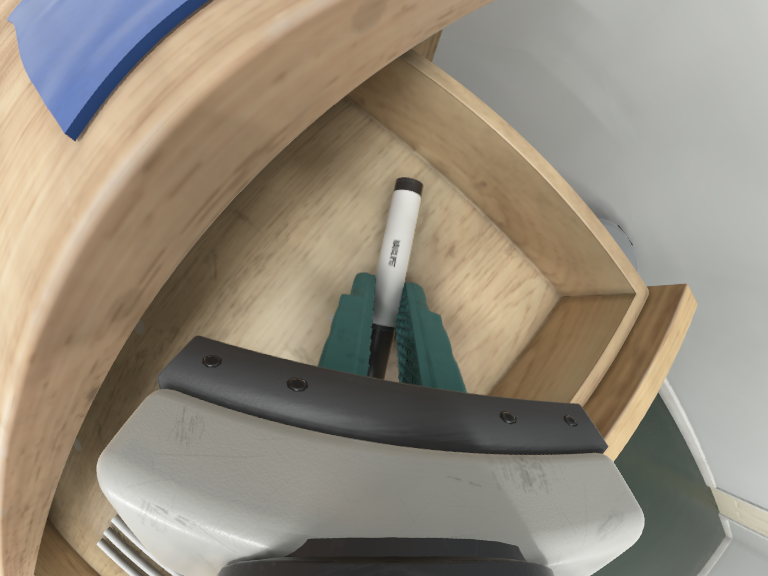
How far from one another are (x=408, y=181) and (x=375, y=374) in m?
0.11

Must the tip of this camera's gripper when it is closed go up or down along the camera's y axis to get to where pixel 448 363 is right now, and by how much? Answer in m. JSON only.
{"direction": "down", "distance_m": 0.021}

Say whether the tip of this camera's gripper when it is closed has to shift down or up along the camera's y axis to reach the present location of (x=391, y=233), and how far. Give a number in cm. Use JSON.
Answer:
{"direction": "up", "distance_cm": 3.6}

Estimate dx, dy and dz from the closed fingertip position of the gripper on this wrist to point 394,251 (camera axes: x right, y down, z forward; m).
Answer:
(0.005, -0.025, -0.010)

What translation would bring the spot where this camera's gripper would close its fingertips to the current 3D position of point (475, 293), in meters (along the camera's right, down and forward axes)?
(0.062, -0.001, 0.029)

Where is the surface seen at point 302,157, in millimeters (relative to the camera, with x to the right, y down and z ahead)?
(-58, -92, 209)

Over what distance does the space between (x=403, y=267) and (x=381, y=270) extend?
12 millimetres

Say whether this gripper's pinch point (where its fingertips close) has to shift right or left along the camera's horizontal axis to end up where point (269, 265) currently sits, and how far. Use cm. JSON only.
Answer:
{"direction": "left", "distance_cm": 7.7}

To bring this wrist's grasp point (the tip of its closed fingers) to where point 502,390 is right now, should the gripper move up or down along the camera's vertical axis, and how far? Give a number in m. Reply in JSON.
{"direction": "down", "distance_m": 0.065}

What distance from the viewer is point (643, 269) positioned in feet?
2.27

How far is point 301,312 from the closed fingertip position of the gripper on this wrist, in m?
0.06

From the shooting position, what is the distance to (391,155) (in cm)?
21.4

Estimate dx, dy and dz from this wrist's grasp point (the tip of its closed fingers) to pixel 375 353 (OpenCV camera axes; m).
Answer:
(-0.006, 0.030, -0.014)

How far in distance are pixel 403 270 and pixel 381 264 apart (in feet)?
0.04

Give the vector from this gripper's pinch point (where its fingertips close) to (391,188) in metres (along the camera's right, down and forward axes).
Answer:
(0.004, -0.074, 0.027)

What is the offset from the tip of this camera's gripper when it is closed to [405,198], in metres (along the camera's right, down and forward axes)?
(0.011, -0.056, -0.008)

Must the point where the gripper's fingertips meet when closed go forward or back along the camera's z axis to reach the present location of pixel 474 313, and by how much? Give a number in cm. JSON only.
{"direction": "forward", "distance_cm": 2.8}

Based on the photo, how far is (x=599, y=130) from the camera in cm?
50.5

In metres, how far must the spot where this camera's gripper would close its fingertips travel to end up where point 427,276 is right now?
0.04

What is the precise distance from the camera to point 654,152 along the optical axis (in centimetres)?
42.8
